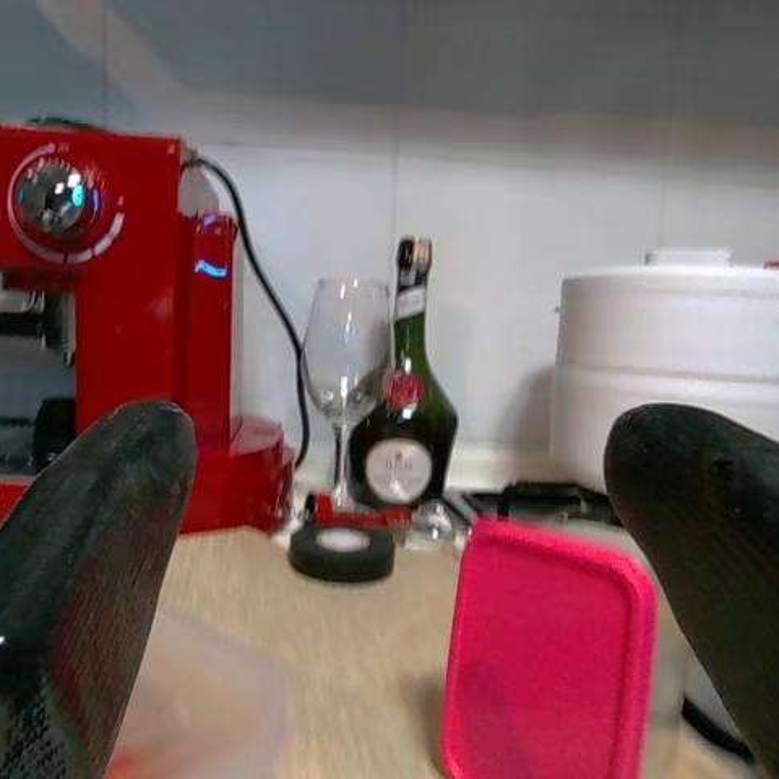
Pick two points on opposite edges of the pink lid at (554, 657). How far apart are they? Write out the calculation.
Physical size ≈ 6.7 cm
Edge pixels: (450, 645), (653, 669)
Size in pixels = √((653 − 450)² + (669 − 645)²) = 204 px
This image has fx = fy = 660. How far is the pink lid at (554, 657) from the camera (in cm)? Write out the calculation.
Depth = focal length × physical size / size in pixels = 660 × 6.7 / 204 = 21.7 cm
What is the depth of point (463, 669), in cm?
22.4
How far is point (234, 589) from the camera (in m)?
0.386
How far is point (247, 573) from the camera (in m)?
0.413
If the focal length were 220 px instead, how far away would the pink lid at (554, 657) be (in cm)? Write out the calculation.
Depth = focal length × physical size / size in pixels = 220 × 6.7 / 204 = 7.2 cm
